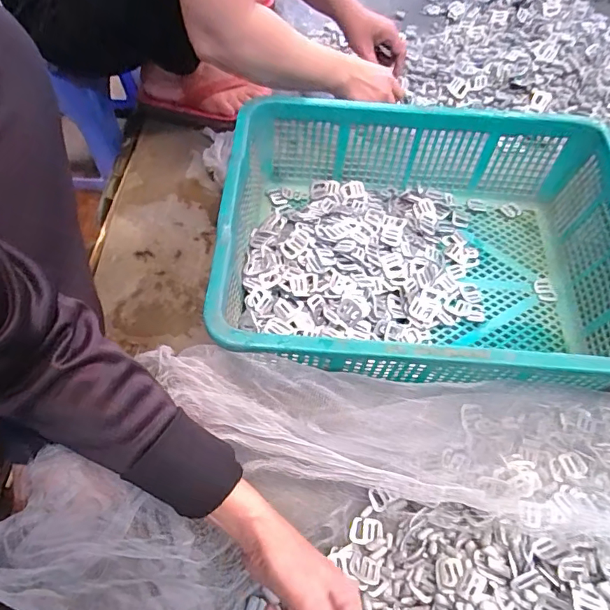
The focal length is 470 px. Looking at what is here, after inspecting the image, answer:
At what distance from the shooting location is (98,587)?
342 millimetres

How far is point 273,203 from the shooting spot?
27.96 inches

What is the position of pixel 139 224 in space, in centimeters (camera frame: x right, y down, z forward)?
(-23.6, -11.0, 67.3)

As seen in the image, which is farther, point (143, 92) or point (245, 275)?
point (143, 92)

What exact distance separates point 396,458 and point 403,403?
0.050m

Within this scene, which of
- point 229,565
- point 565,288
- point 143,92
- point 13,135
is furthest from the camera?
point 143,92

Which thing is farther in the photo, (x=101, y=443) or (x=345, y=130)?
(x=345, y=130)

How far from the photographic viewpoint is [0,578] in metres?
0.312

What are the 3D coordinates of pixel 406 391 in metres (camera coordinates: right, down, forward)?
(0.098, 0.087, 0.456)

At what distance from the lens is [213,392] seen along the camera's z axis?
417 millimetres

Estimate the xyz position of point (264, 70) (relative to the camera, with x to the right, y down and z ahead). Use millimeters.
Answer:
(-55, -290, 640)

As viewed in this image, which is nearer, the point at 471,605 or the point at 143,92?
the point at 471,605

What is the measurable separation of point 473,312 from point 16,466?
54.8cm

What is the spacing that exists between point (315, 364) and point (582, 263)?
0.427 m

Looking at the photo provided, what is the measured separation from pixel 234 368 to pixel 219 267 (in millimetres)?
109

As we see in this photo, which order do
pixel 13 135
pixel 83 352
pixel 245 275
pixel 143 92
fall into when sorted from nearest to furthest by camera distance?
pixel 83 352 → pixel 13 135 → pixel 245 275 → pixel 143 92

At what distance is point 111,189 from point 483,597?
0.696m

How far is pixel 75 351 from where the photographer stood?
306 mm

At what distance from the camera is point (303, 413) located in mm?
412

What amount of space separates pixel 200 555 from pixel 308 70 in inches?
23.62

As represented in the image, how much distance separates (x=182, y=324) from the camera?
0.584 metres

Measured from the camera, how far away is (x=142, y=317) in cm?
59.0

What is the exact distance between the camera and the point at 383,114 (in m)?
0.654
